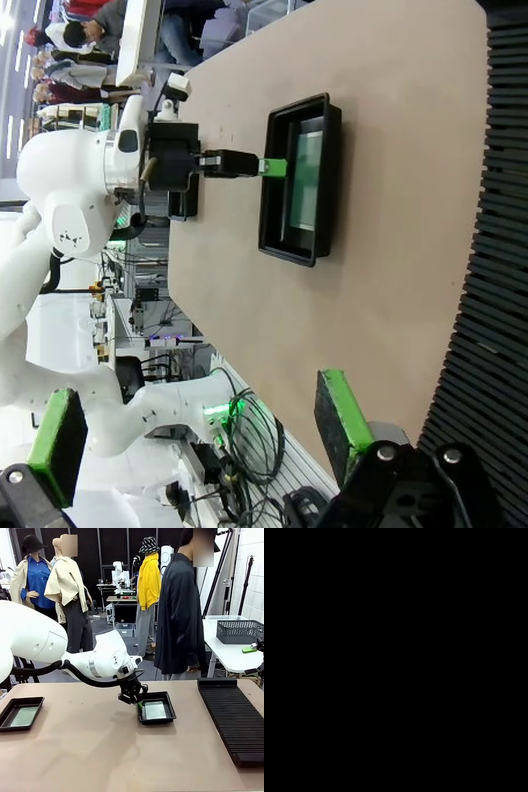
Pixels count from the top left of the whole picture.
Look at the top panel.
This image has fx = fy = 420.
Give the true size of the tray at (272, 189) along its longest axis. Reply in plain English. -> around 19.7 centimeters
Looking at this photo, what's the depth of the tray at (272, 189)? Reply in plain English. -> That's 54.7 centimeters.
